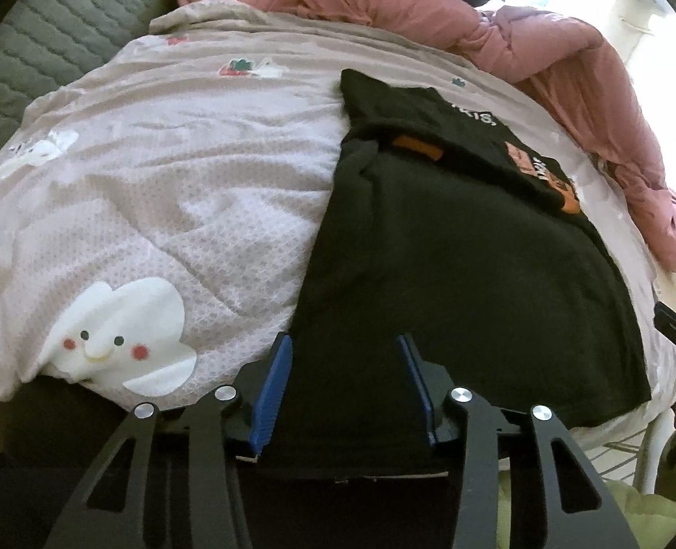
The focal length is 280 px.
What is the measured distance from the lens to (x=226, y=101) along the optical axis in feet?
0.790

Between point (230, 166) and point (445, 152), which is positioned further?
point (445, 152)

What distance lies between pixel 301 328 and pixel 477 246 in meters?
0.135

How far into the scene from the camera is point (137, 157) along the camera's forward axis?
171 mm

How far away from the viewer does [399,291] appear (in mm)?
148

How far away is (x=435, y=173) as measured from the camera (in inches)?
8.76

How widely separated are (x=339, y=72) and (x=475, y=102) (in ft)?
0.856

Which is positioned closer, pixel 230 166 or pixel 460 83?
pixel 230 166

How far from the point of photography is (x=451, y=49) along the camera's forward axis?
48.0cm

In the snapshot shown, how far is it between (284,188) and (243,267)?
0.223 feet

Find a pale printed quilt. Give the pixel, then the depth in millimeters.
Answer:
(168, 179), 139 millimeters

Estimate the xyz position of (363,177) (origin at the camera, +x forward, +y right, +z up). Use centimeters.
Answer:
(17.7, 1.7, 6.3)

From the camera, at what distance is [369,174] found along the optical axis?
0.182 metres

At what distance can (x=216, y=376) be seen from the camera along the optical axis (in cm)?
11.2

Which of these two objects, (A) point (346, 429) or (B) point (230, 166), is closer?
(A) point (346, 429)

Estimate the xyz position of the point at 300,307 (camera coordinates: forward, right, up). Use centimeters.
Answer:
(13.2, -1.8, -1.6)

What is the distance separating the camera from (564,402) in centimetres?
13.8

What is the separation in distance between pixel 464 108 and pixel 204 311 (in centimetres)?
47.7
